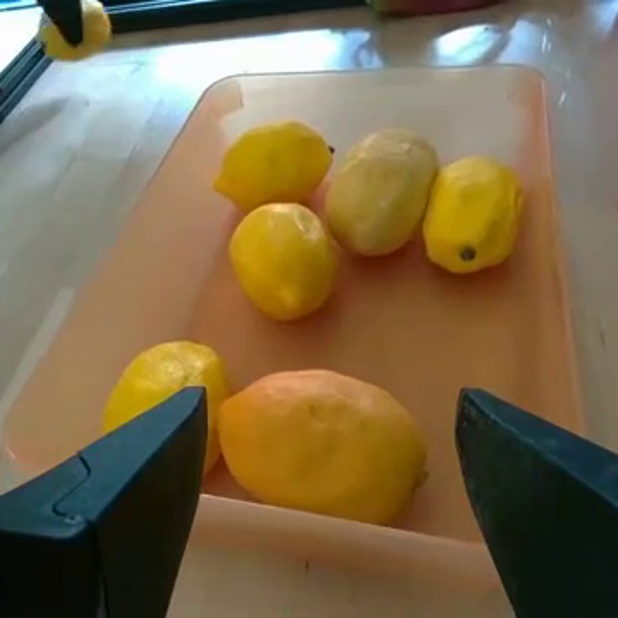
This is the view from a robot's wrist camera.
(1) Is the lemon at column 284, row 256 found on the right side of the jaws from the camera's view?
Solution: no
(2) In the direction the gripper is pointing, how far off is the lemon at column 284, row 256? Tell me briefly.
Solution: 150mm from the fingertips.
